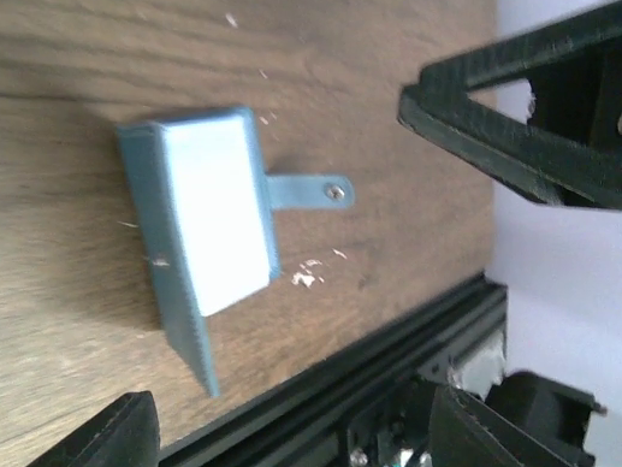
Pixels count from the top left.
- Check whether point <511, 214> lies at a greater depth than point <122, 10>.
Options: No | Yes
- Yes
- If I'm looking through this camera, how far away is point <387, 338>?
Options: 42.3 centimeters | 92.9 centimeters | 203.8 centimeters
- 42.3 centimeters
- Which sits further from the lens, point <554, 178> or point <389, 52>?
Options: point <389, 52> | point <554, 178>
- point <389, 52>
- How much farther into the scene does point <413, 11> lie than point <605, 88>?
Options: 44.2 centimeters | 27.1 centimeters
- 27.1 centimeters
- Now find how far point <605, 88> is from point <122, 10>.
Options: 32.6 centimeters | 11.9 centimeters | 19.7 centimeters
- 19.7 centimeters
